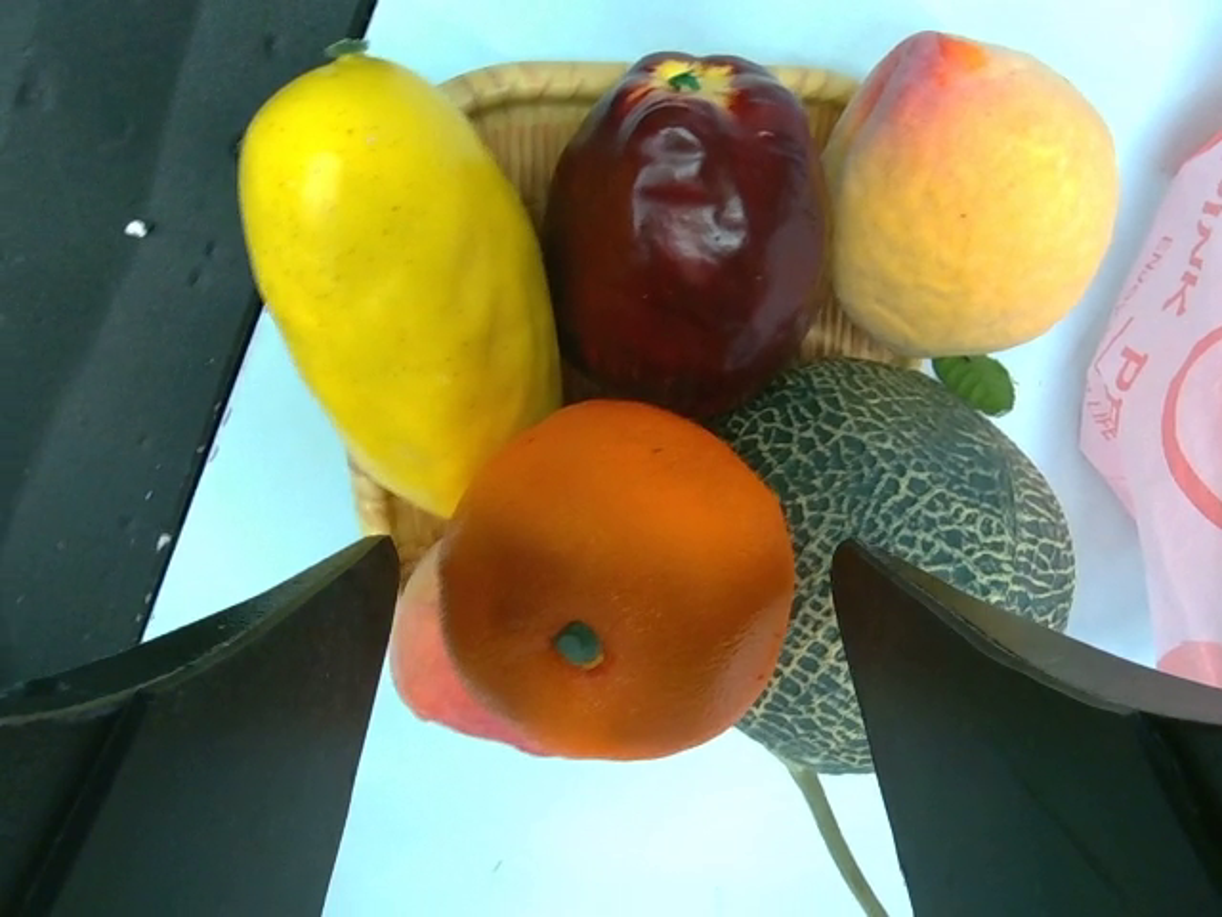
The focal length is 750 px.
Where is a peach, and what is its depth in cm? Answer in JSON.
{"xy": [974, 172], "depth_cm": 16.5}
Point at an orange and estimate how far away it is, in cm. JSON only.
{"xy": [617, 554], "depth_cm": 12.8}
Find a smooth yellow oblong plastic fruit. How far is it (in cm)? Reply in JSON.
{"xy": [396, 262], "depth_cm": 13.6}
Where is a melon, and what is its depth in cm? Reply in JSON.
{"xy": [871, 457], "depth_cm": 16.7}
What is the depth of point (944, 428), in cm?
17.2
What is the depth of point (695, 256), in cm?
15.9
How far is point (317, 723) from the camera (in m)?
0.111
